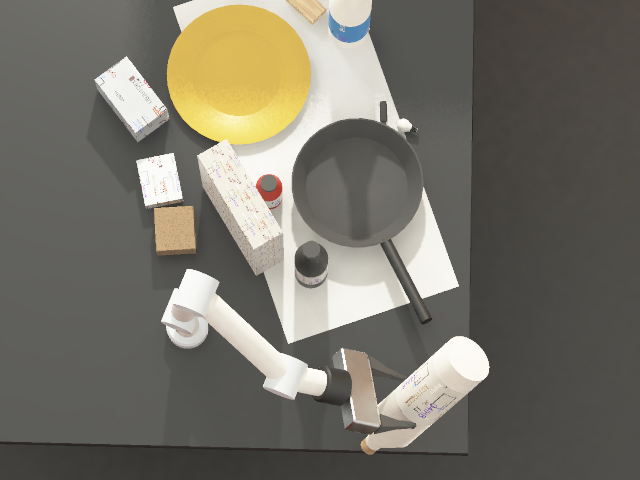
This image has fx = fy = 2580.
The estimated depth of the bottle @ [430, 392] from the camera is 14.4 feet.
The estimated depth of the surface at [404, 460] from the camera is 17.6 feet.
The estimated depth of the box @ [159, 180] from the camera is 15.4 feet.
